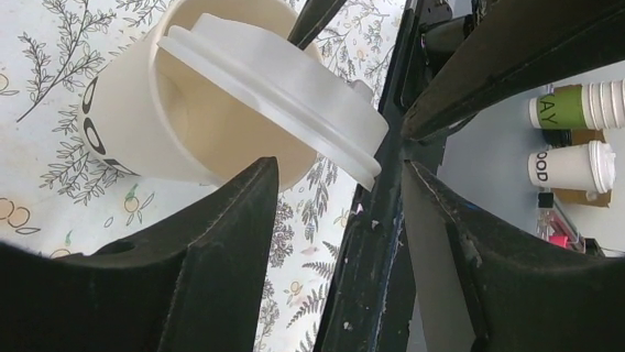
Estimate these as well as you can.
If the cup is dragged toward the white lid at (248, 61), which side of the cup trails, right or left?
right
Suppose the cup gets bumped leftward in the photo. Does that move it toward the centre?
yes
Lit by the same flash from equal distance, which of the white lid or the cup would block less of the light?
the white lid
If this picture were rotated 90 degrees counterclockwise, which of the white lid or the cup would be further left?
the white lid
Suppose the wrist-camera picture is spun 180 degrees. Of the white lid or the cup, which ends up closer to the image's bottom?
the white lid
